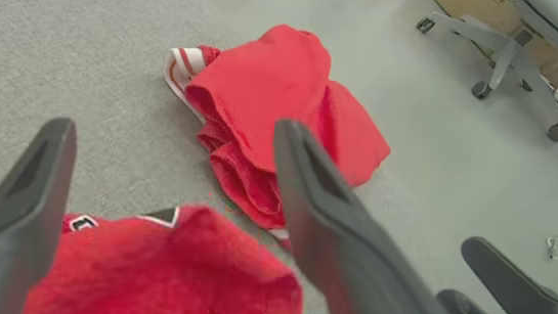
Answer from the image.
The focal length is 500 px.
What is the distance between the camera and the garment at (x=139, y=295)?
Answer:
0.17 m
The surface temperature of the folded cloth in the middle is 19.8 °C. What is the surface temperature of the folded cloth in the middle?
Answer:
Its surface temperature is 19.8 °C.
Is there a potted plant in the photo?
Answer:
No, there isn't.
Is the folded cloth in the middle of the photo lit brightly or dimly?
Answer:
Brightly lit
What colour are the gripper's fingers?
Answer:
The gripper's fingers are dark grey.
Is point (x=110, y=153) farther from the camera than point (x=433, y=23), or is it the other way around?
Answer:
Point (x=433, y=23)
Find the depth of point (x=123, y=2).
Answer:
0.38 m
